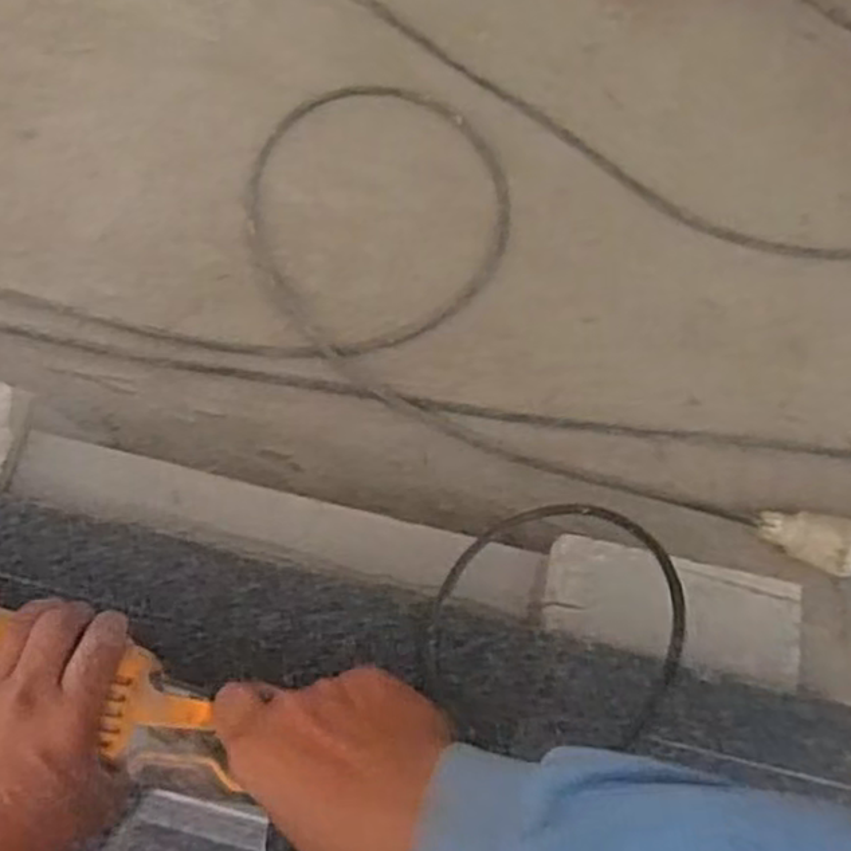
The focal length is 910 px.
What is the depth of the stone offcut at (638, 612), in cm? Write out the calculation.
Edge pixels: (543, 581), (801, 639)
Actual size ≈ 17.3 cm
Size in the image = √((801 - 543)² + (639 - 581)²) = 264 px
Depth = focal length · actual size / size in the image = 910 · 17.3 / 264 = 59.6 cm
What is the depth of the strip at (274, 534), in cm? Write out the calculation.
Edge pixels: (13, 461), (542, 589)
Actual size ≈ 38.2 cm
Size in the image = √((542 - 13)² + (589 - 461)²) = 544 px
Depth = focal length · actual size / size in the image = 910 · 38.2 / 544 = 63.9 cm
